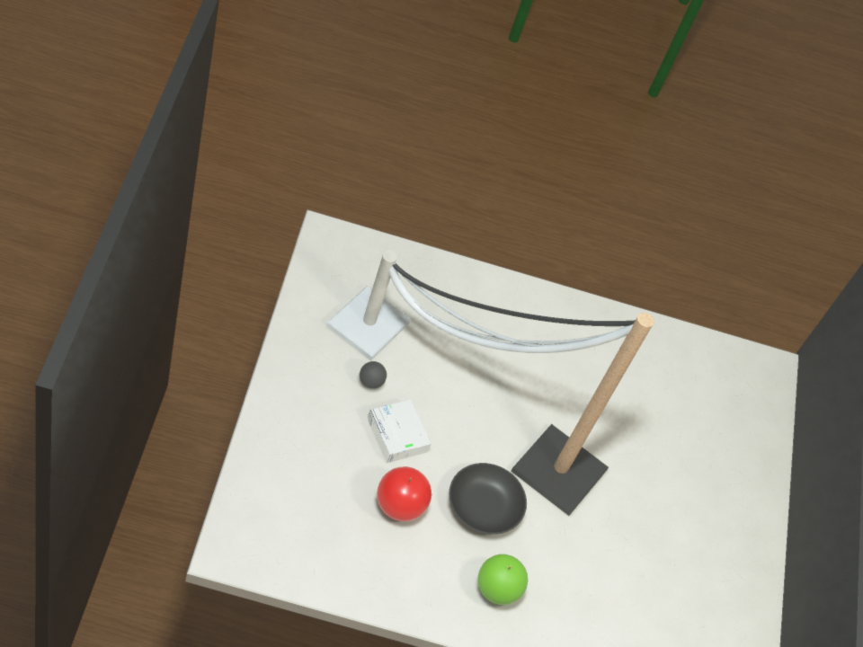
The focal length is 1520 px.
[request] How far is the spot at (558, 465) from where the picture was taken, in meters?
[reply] approximately 2.32 metres
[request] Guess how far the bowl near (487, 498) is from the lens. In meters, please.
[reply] approximately 2.29 metres
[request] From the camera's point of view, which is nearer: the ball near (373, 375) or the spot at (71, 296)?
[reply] the ball near (373, 375)
